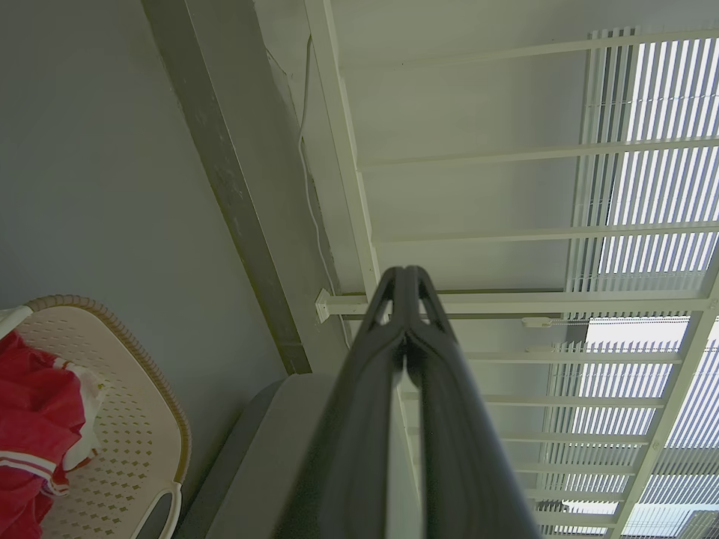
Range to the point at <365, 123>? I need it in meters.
roughly 0.963 m

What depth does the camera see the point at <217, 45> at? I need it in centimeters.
roughly 64.6 cm

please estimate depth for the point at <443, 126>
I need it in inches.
roughly 36.2 in

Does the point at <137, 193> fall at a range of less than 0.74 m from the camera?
yep

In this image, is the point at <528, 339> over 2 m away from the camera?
nope

